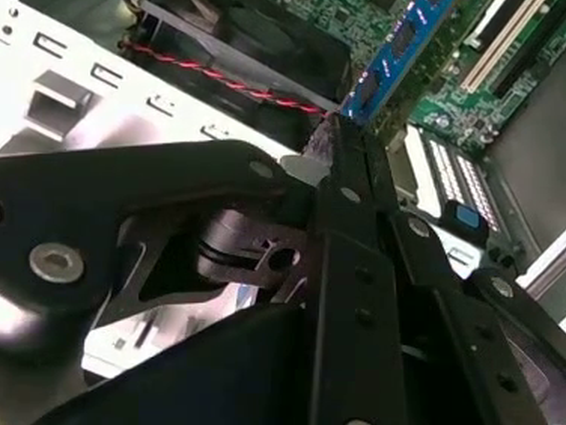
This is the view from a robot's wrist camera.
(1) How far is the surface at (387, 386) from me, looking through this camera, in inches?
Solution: 2.9 in.
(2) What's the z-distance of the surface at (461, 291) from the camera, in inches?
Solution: 4.4 in.
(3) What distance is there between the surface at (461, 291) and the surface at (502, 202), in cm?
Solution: 24.9 cm.
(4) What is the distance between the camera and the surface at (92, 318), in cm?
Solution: 7.2 cm.
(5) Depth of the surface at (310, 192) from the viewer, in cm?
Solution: 12.3 cm.
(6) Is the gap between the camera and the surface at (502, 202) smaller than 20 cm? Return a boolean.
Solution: False
